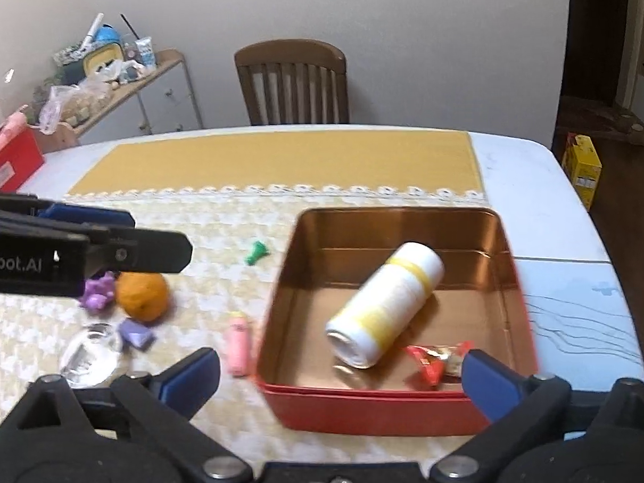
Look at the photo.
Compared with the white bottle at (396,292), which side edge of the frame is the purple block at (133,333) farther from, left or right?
Right.
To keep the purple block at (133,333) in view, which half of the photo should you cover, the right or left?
Right.
